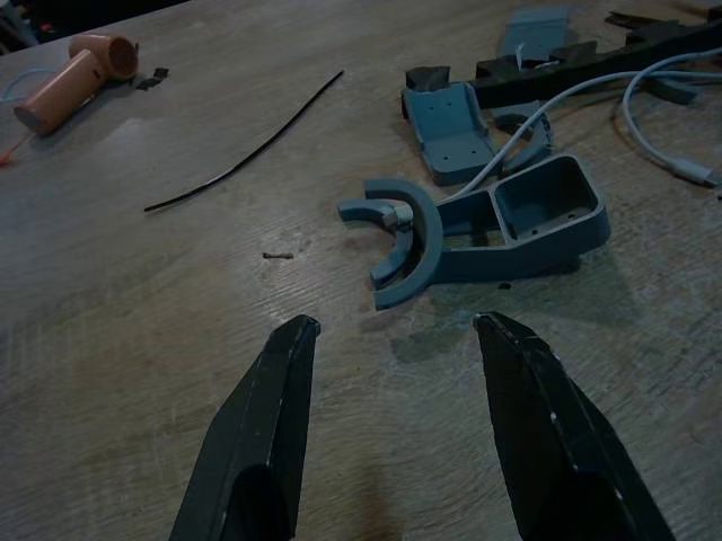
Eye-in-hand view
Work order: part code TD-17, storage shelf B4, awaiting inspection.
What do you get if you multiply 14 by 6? Multiplying 14 by 6 gives 84.
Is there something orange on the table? Yes, there is an orange object with rounded, tube-like parts toward the upper left.
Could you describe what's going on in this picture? Two dark gripper fingers reach over a dimly lit, wood-patterned surface. Ahead of them lie several blue-grey plastic parts, one with a curved, fork-like end, along with a pale cable and a long black toothed piece. A thin black strip and an orange object lie farther to the left.
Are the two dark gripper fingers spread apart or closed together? The gripper fingers are spread apart, with a gap between them.
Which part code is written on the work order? The part code on the work order is TD-17.
I want the depth gap: how far behind the surface at (602,525) is the grey bracket at pixel (474,231)? 17 centimeters
